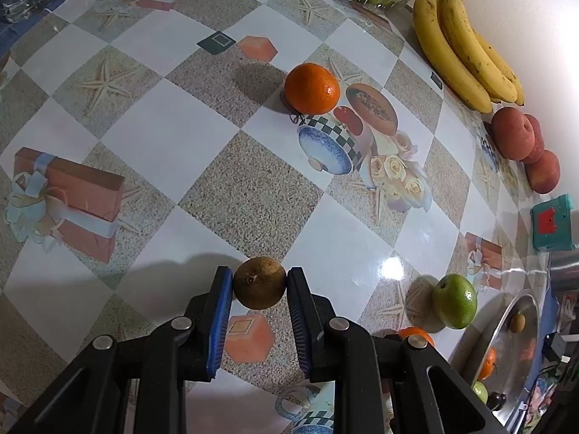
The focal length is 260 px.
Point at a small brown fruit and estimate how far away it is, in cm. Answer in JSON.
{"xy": [260, 282], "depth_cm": 10.9}
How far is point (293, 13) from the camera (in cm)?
19.1
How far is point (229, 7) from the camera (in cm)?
17.9
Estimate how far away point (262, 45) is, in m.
0.177
